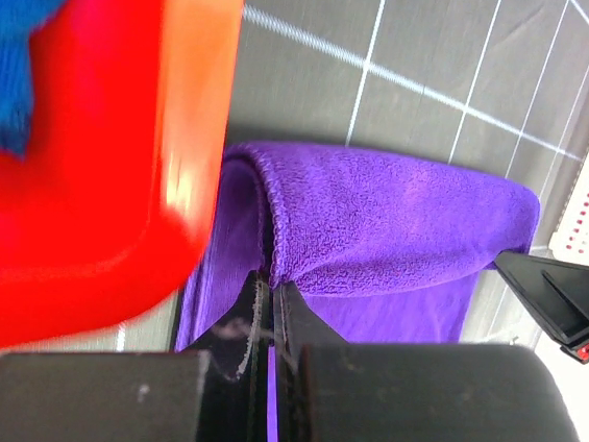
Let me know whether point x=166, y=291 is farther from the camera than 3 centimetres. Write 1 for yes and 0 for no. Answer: 1
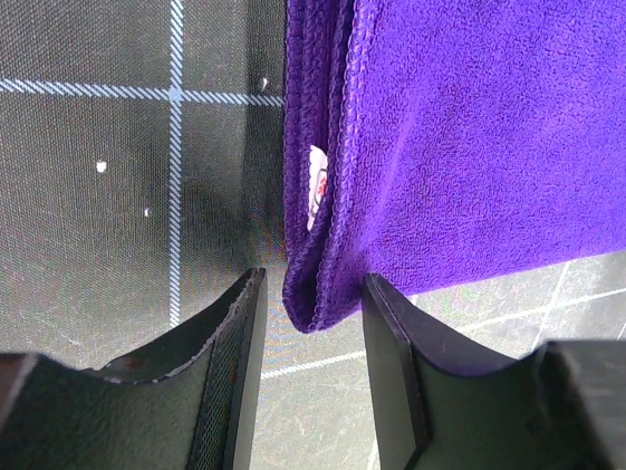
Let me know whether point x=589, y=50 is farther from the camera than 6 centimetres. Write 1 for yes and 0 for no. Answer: 1
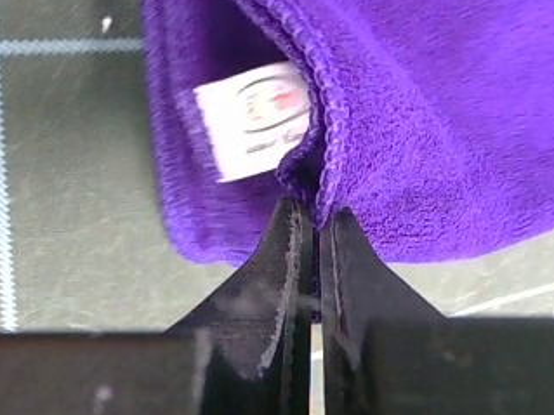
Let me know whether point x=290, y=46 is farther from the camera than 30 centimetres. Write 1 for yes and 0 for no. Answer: 0
